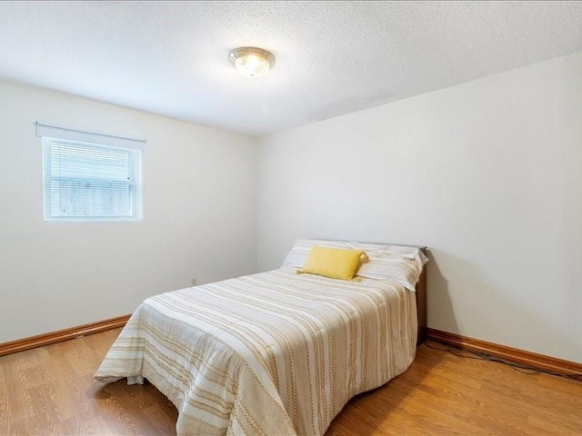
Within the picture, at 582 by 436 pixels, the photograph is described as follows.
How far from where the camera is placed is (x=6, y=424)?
5.25 feet

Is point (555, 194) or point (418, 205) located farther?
point (418, 205)

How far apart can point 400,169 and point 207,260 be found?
2472 mm

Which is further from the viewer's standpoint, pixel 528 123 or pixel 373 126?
pixel 373 126

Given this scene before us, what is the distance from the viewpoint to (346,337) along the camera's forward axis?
1.70 meters

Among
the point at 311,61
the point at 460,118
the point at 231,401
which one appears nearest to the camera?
the point at 231,401

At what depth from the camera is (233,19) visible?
161cm

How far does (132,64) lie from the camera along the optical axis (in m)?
2.09

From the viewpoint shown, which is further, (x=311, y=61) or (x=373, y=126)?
(x=373, y=126)

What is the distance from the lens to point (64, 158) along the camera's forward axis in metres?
2.71

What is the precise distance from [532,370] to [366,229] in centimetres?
166

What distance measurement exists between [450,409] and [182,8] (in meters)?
2.64

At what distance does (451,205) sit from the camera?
2539 mm

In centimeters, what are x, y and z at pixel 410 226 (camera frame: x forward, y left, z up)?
(279, -112, -8)

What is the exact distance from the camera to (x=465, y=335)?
2.50 metres

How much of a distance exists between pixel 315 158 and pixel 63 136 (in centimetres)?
248

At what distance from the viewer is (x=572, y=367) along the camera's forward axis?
2.04 meters

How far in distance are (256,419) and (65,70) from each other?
263 centimetres

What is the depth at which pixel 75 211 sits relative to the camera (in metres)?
2.78

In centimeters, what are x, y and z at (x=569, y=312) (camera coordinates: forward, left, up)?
(206, -192, -66)

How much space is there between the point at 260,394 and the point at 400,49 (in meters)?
2.11

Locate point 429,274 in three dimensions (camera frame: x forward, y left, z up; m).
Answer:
(2.68, -1.24, -0.51)

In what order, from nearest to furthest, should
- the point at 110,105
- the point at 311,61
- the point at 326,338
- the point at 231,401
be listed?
the point at 231,401, the point at 326,338, the point at 311,61, the point at 110,105
